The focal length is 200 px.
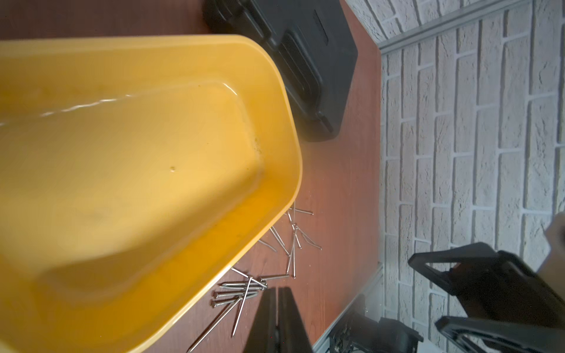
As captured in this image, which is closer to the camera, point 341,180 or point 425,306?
point 341,180

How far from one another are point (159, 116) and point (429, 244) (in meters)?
0.779

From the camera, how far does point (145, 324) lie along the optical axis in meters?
0.134

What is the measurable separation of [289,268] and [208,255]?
7.41 inches

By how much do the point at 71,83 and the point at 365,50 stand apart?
2.115 feet

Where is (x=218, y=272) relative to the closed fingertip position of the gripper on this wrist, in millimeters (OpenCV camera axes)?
(-48, 18, 64)

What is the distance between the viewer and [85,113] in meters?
0.146

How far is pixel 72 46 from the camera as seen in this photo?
9.9 cm

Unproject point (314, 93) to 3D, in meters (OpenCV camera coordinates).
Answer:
(0.052, -0.117, 0.281)

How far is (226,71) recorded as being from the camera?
21.7 cm

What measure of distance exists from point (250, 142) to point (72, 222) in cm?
17.9

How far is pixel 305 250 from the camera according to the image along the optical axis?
36.6 centimetres

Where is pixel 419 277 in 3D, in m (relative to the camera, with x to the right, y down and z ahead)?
(0.467, 0.295, 0.651)

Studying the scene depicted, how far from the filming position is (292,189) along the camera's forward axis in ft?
0.765

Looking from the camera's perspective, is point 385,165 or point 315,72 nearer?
point 315,72

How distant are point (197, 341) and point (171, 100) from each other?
0.790 feet

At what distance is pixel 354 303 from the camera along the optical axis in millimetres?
535

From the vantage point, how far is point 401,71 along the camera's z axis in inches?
25.84

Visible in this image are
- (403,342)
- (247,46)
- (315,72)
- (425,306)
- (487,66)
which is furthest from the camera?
(425,306)

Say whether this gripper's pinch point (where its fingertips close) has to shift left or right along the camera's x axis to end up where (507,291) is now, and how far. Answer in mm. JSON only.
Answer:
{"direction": "right", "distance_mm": 202}

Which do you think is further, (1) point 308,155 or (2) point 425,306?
(2) point 425,306

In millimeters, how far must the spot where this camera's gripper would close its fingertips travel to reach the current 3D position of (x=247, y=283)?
188

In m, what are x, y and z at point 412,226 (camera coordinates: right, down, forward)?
(0.448, 0.137, 0.656)

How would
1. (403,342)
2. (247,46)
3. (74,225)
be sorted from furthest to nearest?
(403,342) > (247,46) > (74,225)

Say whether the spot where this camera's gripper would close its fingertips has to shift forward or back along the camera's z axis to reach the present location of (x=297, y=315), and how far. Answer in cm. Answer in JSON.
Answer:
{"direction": "back", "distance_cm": 2.2}

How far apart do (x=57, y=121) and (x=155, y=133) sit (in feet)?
0.197

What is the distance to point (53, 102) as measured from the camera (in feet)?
0.435
